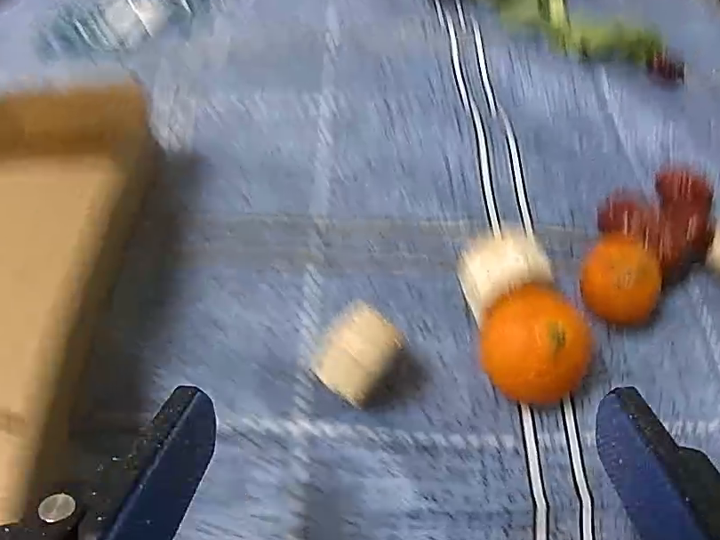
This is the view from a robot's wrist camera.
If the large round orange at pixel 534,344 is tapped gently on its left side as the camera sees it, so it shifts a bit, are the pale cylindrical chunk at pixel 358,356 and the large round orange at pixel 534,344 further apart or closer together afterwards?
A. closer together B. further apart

B

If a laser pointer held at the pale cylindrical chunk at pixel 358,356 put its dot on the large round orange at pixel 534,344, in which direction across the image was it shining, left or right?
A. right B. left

A

